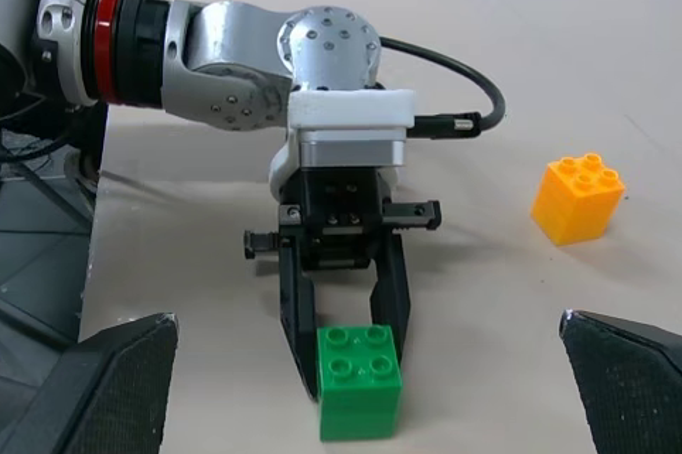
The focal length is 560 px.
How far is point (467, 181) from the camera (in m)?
0.356
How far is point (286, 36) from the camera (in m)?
0.271
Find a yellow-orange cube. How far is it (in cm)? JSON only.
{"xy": [580, 191], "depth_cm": 29.3}
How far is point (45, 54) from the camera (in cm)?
26.5
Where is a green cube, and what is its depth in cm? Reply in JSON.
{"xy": [360, 379], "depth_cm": 21.3}
